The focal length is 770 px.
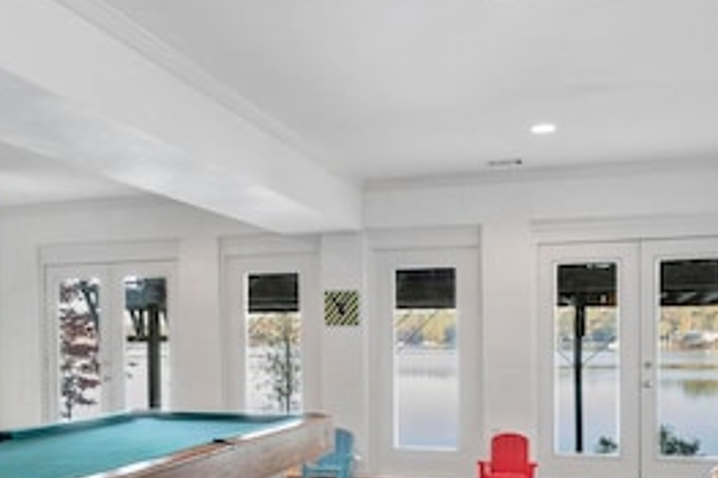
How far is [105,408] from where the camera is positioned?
7495 millimetres

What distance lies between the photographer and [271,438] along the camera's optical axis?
392 centimetres

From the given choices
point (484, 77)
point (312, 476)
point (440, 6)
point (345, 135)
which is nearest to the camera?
point (440, 6)

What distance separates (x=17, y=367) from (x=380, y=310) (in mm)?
3858

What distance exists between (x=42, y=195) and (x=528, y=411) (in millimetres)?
4916

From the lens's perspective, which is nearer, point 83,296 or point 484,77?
point 484,77

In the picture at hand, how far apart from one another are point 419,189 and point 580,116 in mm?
2099

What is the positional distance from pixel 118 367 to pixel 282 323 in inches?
68.4

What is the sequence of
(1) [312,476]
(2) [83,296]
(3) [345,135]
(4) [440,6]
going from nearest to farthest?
1. (4) [440,6]
2. (3) [345,135]
3. (1) [312,476]
4. (2) [83,296]

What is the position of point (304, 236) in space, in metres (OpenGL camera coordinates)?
(-0.50, -0.01, -7.19)

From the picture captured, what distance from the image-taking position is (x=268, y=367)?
23.7 ft

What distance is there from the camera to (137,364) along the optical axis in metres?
7.52

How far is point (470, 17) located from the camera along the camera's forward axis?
3.56 m

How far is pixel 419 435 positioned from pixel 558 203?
234cm

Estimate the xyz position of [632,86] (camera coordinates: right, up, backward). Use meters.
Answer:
(1.54, 0.83, -4.49)

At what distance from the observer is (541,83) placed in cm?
444

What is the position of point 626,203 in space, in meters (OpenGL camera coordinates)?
(2.18, 0.25, -6.37)

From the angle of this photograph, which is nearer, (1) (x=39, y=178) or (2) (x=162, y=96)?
(2) (x=162, y=96)

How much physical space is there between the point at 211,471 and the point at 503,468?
3510mm

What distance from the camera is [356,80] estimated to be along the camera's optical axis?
4.40 meters

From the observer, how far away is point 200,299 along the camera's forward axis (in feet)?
24.1

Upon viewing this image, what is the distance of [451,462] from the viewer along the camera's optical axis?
6.61 metres
